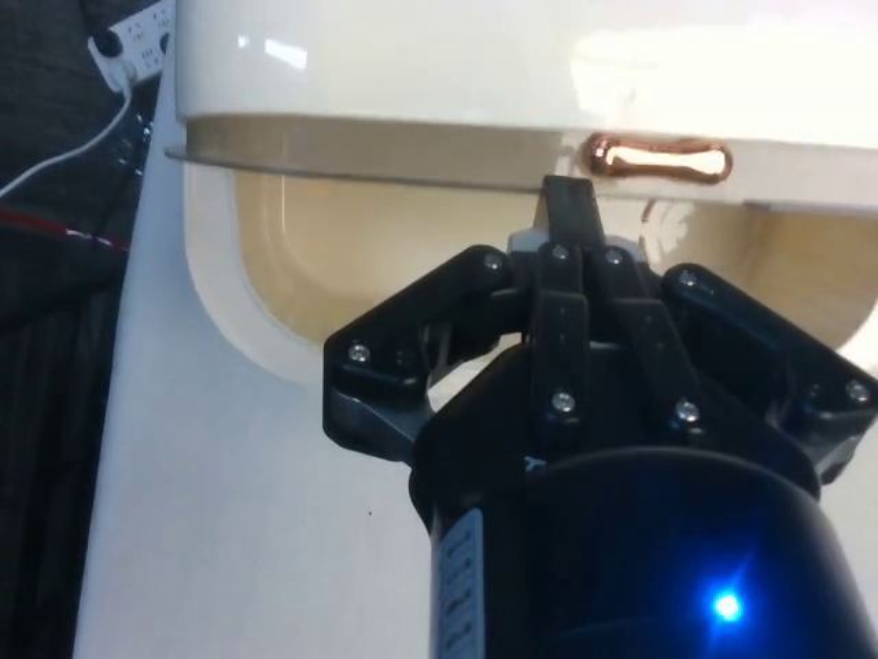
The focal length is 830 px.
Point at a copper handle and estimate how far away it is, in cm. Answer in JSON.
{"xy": [659, 158], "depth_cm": 24.7}
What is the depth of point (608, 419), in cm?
13.8
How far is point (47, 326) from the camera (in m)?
1.198
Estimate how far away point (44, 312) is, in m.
1.018
